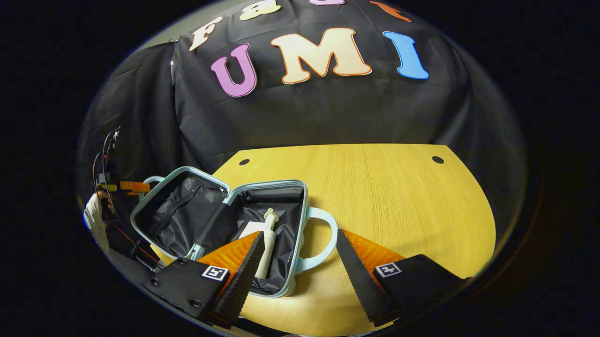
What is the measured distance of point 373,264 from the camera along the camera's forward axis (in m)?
0.078

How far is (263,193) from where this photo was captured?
1.386 feet

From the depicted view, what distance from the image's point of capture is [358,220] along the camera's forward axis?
1.143ft

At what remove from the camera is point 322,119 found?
0.654 metres

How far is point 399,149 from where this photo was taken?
22.63 inches

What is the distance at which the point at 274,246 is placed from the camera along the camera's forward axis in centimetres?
31.7

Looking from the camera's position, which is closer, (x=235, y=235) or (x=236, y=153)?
(x=235, y=235)

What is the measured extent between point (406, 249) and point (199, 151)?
1.262m

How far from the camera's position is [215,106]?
0.702 metres

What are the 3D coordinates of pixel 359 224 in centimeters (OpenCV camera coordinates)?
(15.0, 14.8, 33.6)

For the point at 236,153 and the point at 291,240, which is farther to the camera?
the point at 236,153

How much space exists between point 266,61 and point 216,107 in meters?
0.420

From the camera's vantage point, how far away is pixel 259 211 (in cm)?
41.4

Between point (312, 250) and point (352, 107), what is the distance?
0.634 meters

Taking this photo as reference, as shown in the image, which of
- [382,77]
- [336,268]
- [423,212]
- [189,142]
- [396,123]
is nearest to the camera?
[336,268]

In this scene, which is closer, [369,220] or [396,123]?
[369,220]

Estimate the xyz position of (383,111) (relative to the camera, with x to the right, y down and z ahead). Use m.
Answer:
(0.373, -0.311, 0.544)

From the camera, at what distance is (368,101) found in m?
0.540

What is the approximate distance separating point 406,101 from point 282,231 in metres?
0.746

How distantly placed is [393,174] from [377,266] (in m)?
0.477

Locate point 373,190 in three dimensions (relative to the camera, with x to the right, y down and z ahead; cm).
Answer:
(22.5, 6.2, 42.1)

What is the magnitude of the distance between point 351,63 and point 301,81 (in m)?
0.243

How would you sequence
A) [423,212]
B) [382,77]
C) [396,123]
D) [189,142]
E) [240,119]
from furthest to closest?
1. [189,142]
2. [240,119]
3. [396,123]
4. [382,77]
5. [423,212]
